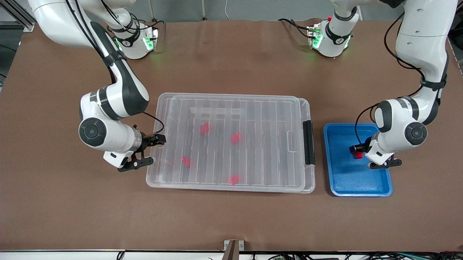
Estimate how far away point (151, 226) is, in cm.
100.3
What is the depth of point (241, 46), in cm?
131.3
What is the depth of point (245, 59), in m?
1.28
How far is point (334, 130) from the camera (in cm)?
112.9
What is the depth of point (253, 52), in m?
1.29
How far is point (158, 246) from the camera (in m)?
0.97
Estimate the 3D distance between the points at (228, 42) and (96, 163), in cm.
91.3
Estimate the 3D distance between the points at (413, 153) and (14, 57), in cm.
210.3
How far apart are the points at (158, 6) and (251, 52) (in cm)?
176.5
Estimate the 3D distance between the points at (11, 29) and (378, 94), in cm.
333.1
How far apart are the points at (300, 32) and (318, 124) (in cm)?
55.7
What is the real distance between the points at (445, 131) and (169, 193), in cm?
130.8
